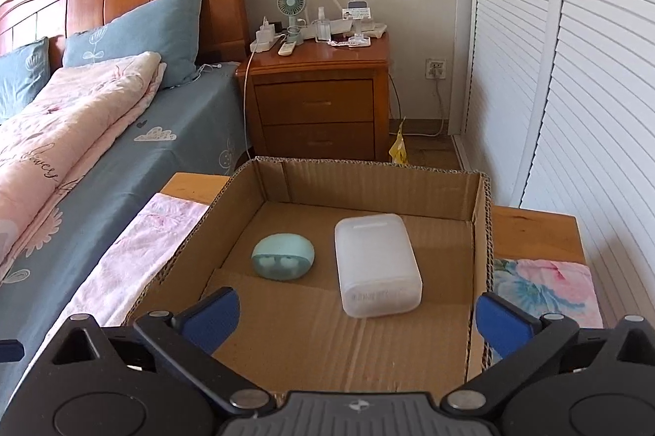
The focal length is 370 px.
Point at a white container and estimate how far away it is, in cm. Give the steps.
Pixel: (376, 264)
Edges: (337, 270), (416, 261)
Span in pixels = √((416 − 337)² + (270 − 261)²) = 80 px
Actual span ≈ 6.3 cm
Depth = focal length × actual span / span in pixels = 370 × 6.3 / 80 = 29.1 cm
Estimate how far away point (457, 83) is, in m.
1.432
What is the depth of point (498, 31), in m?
0.954
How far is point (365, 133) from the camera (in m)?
1.197
